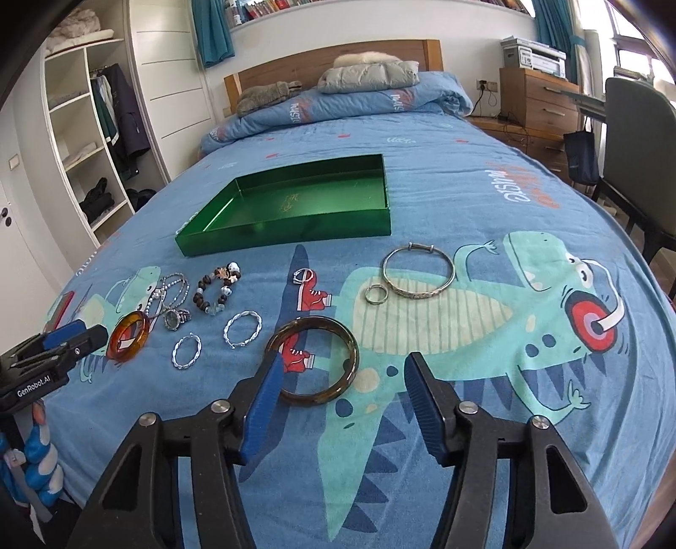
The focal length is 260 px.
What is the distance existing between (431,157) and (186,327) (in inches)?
21.25

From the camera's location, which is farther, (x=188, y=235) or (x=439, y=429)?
(x=188, y=235)

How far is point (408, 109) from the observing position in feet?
3.570

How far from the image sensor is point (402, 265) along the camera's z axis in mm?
248

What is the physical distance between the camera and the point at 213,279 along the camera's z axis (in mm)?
286

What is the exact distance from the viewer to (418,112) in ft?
3.582

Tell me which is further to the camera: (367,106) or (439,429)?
(367,106)

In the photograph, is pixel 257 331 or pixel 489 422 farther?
pixel 257 331

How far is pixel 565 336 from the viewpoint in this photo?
0.157m

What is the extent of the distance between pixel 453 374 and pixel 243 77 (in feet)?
7.090

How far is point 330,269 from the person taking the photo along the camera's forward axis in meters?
0.259

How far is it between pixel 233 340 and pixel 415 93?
4.603ft

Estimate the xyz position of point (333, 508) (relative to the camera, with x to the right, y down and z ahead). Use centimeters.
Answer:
(-0.6, 13.6, 11.8)

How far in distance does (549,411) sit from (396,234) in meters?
0.232

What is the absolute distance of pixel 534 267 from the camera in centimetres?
21.4

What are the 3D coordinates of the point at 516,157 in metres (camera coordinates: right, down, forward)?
(0.429, -0.327, 0.485)

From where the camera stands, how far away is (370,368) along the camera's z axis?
18.2 centimetres

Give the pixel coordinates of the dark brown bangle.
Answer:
(314, 365)
